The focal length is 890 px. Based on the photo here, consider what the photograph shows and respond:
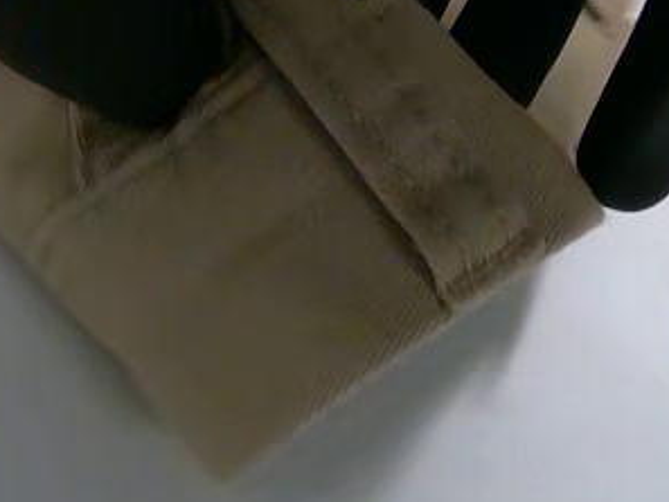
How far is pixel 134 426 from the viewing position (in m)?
0.120

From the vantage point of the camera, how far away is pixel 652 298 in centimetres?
19.5

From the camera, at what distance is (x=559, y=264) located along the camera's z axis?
0.607 ft

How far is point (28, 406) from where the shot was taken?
11.5 centimetres

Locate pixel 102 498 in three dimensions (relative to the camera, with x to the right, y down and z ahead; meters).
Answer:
(-0.029, 0.030, 0.113)

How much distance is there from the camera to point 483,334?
161 mm

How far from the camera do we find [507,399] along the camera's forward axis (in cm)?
15.5

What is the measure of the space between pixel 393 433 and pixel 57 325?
0.053 metres

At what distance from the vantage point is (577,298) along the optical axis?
18.2 centimetres

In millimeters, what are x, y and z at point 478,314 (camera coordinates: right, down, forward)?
(27, 11, 164)

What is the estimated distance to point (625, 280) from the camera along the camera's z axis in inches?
7.63

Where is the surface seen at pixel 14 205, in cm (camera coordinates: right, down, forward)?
(-4.5, -0.6, 12.5)

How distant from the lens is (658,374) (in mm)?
179
